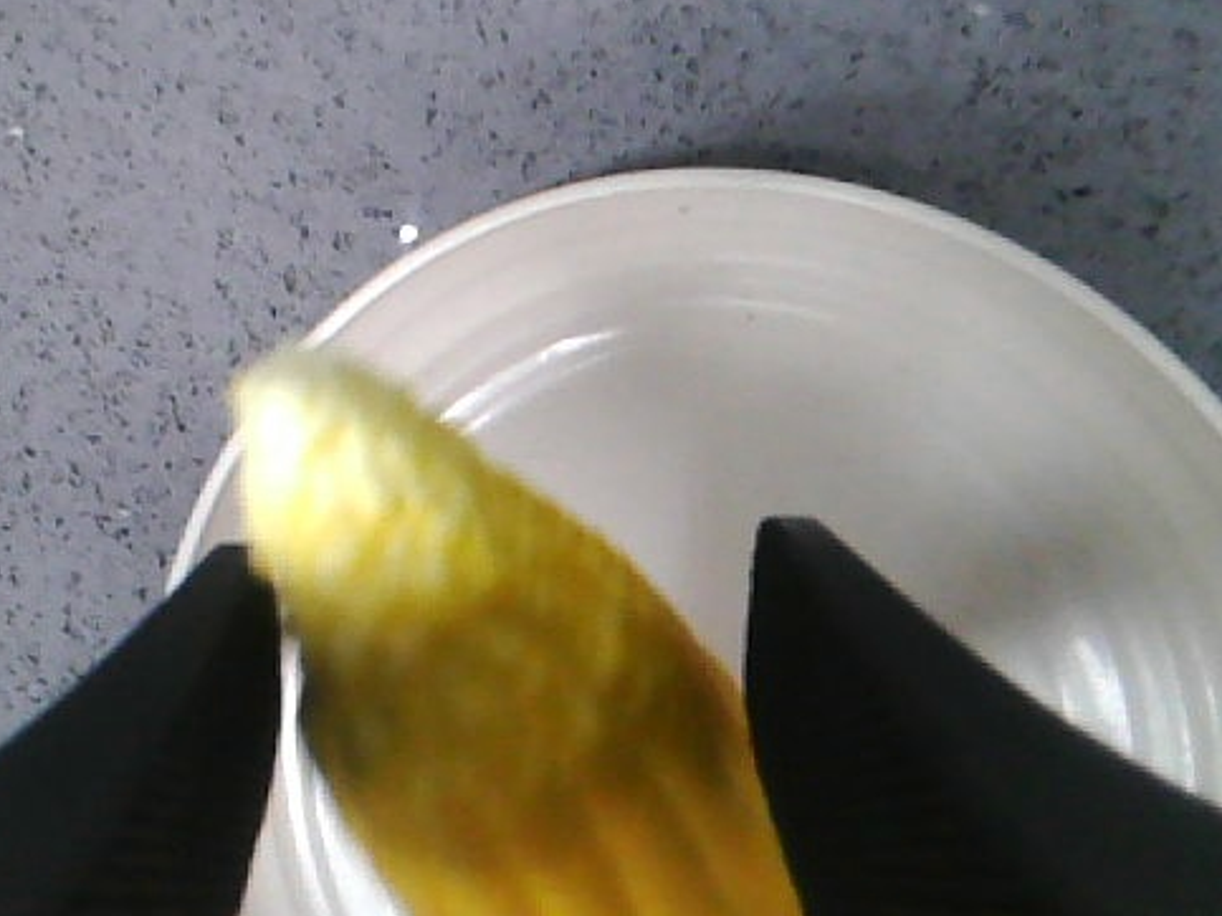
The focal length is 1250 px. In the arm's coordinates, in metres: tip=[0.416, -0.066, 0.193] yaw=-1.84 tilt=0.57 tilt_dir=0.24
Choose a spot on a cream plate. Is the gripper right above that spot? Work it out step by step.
Cream plate: at (707, 352)
Spot straight below the gripper: (516, 613)
Offset right in the picture ≈ 0.006 m
Offset up in the picture ≈ 0.033 m
Picture right, in the arm's axes = (cos(yaw), sin(yaw)) = (cos(-1.84), sin(-1.84)) = (-0.266, -0.964)
Picture up, in the arm's axes = (-sin(yaw), cos(yaw)) = (0.964, -0.266)
Move = offset right * picture right + offset up * picture up = 0.006 * (-0.266, -0.964) + 0.033 * (0.964, -0.266) = (0.030, -0.015) m
New position = tip + move = (0.416, -0.066) + (0.030, -0.015) = (0.446, -0.081) m
Length of the move = sqrt(0.030^2 + (-0.015)^2) = 0.034 m
Lined up (within 0.02 m)? 0.034 >= 0.02, so no
